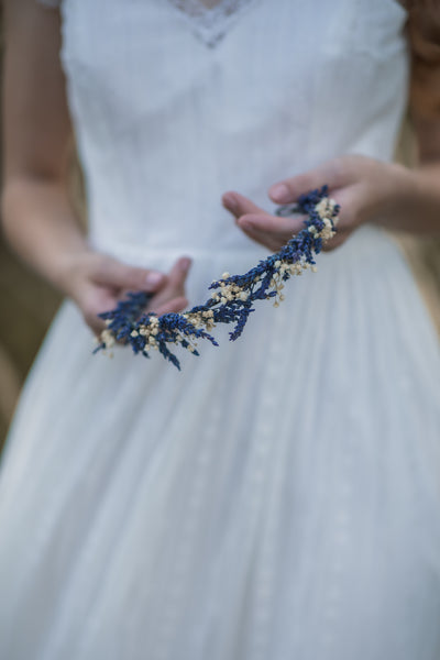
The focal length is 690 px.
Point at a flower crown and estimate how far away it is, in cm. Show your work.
Pixel: (226, 289)
Edge pixels: (94, 351), (336, 223)
Span in pixels = √((336 − 94)² + (351 − 223)²) = 274 px
Actual span ≈ 23.0 cm
Distance = focal length × actual span ÷ span in pixels = 690 × 23.0 ÷ 274 = 57.9 cm
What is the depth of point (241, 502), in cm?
74.5
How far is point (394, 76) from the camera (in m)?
0.785
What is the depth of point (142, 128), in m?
0.803
